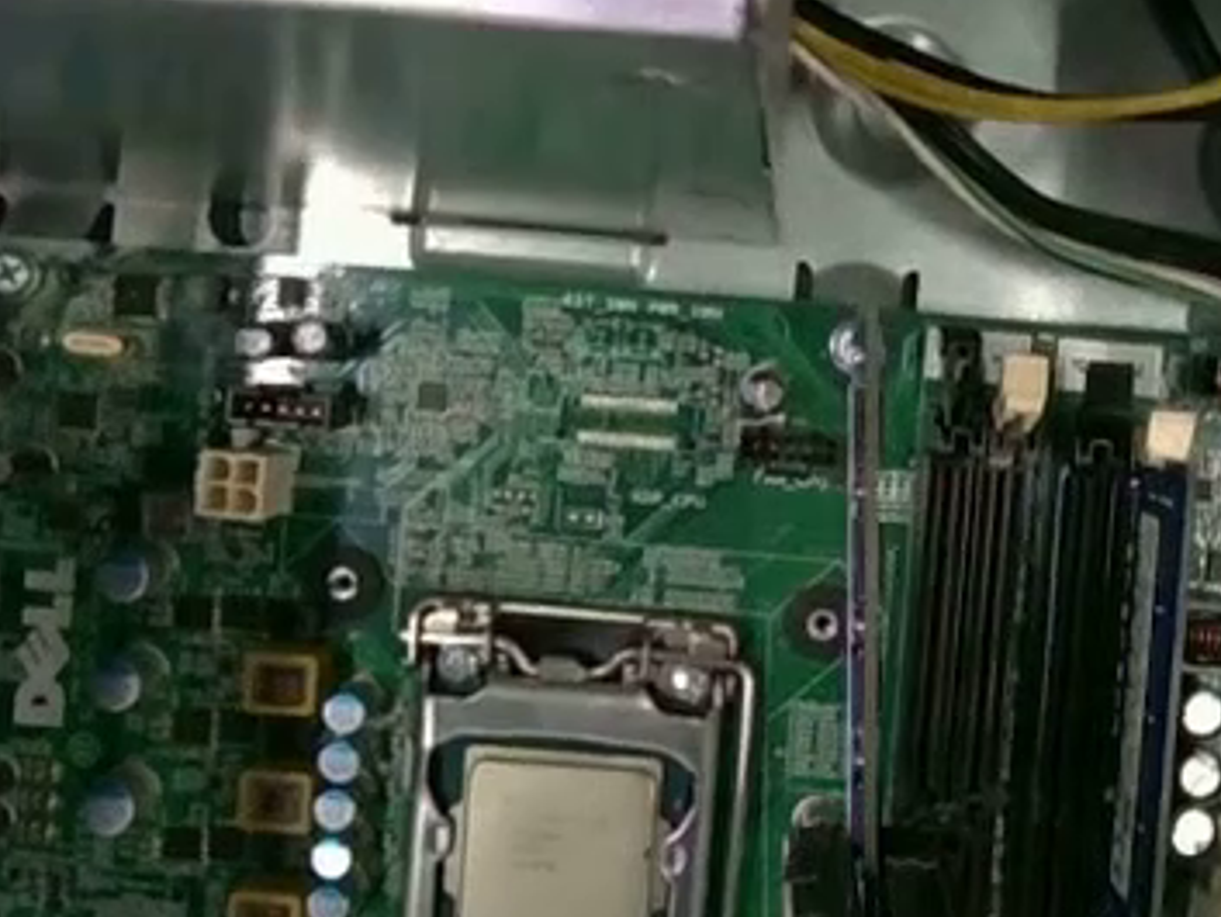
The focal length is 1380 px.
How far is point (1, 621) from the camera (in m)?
0.216
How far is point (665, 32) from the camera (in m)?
0.073
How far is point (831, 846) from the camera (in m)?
0.146
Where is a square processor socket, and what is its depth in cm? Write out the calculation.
Location: (555, 866)
Edges: (453, 851), (657, 867)
Apparent span = √((657 − 453)² + (867 − 851)²) = 205 px
Real span ≈ 3.1 cm
Depth = focal length × real span / apparent span = 1380 × 3.1 / 205 = 20.9 cm
